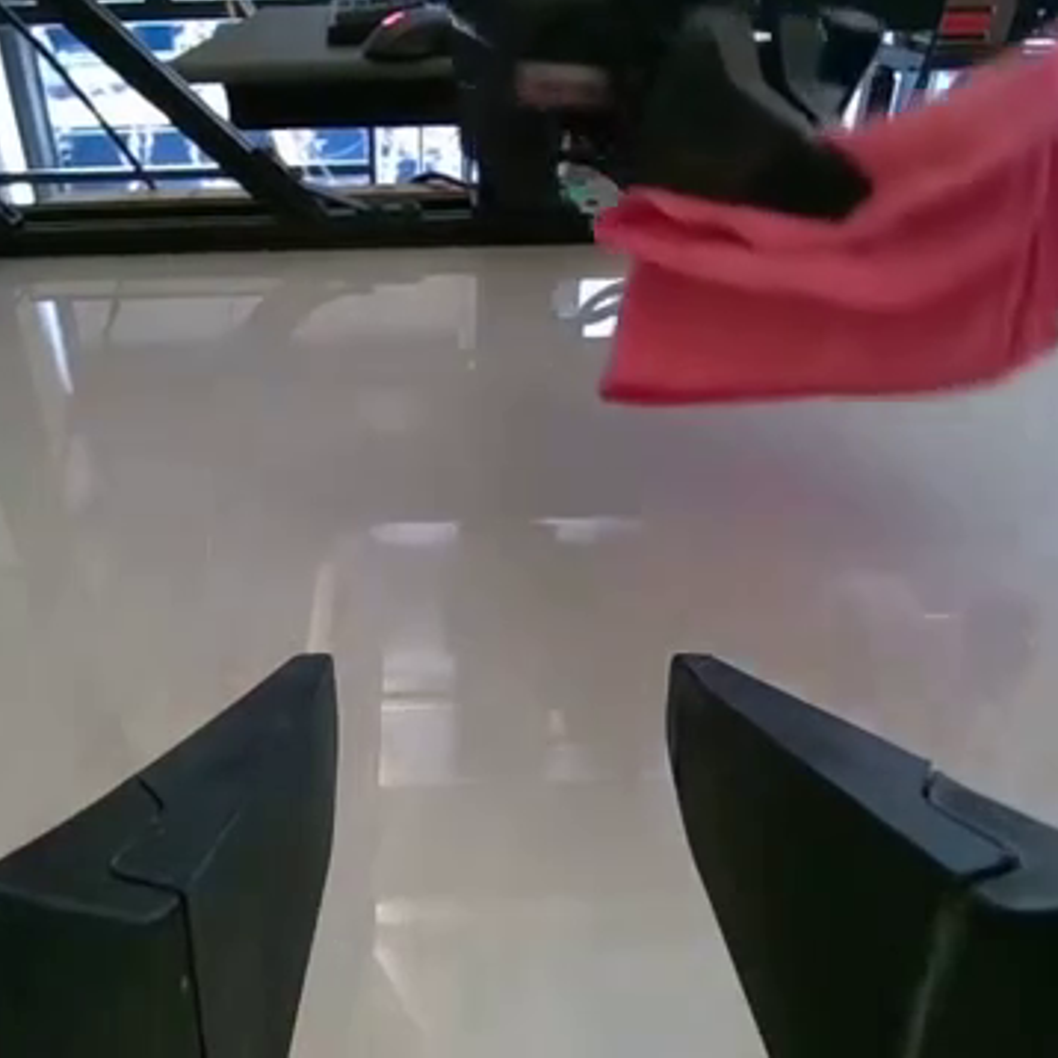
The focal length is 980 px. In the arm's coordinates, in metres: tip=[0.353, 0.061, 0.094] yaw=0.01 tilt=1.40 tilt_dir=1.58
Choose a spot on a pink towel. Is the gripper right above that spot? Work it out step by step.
Pink towel: at (1032, 214)
Spot straight below the gripper: below the image
Offset right in the image ≈ 0.151 m
Offset up in the image ≈ 0.180 m
Image right, in the arm's axes = (cos(yaw), sin(yaw)) = (cos(0.01), sin(0.01)) = (1.000, 0.010)
Image up, in the arm's axes = (-sin(yaw), cos(yaw)) = (-0.010, 1.000)
Move = offset right * image right + offset up * image up = 0.151 * (1.000, 0.010) + 0.180 * (-0.010, 1.000) = (0.149, 0.182) m
Goal = tip + move = (0.353, 0.061) + (0.149, 0.182) = (0.502, 0.243) m
Length of the move = sqrt(0.149^2 + 0.182^2) = 0.235 m
Lined up (within 0.02 m)? 0.235 >= 0.02, so no
